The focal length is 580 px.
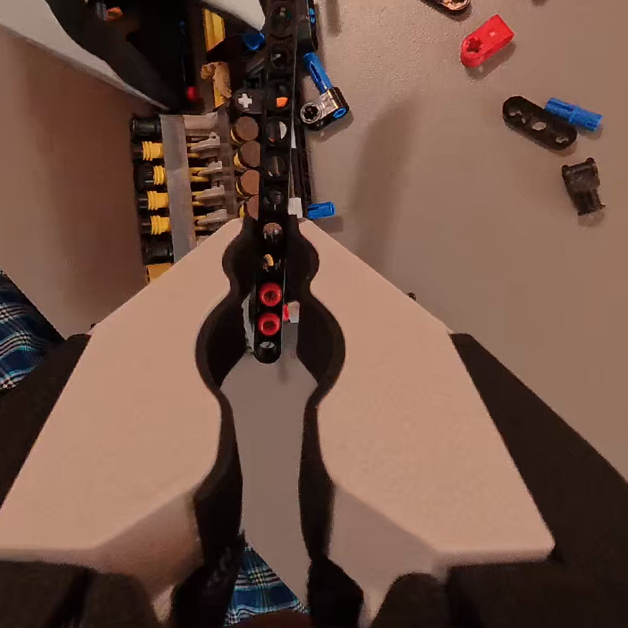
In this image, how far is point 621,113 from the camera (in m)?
0.18

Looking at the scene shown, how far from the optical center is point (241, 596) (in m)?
0.23

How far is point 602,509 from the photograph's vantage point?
72 mm

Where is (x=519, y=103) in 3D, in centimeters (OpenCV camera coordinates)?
(6.1, -6.5, 17.8)

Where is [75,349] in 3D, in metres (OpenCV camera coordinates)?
(-0.038, 0.005, 0.089)

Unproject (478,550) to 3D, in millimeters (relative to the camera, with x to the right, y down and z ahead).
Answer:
(18, 26, 67)

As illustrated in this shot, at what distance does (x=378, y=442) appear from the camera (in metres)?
0.08

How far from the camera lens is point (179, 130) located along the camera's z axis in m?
0.18

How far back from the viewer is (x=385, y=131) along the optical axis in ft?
0.63

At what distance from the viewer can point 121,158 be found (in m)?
0.22

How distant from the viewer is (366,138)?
7.61 inches

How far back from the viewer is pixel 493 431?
0.266 feet
